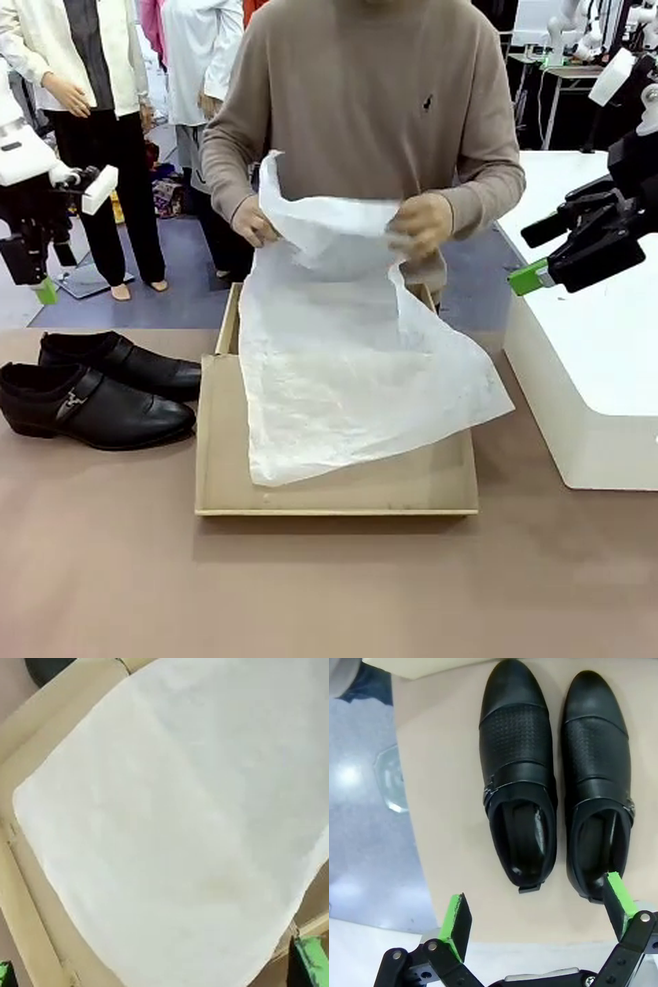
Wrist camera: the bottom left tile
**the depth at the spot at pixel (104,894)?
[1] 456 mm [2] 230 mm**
1

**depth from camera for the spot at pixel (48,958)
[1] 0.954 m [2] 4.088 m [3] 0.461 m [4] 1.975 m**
3

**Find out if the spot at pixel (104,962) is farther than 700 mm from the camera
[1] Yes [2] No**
2

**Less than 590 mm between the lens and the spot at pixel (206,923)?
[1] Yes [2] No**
1

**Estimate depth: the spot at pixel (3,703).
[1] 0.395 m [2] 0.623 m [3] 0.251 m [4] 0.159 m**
2

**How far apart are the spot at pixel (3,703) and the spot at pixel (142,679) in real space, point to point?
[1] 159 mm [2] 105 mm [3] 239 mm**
3

